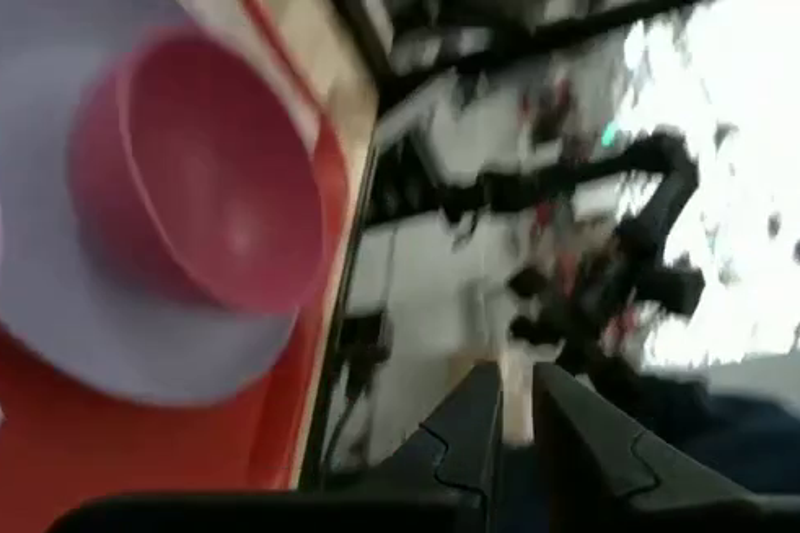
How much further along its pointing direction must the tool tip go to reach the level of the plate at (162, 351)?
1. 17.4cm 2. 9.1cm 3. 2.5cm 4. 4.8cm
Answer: 1
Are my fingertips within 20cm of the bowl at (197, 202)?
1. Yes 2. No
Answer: 2
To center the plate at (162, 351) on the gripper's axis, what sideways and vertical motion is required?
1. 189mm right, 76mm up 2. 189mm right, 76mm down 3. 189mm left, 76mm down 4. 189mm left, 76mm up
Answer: 3
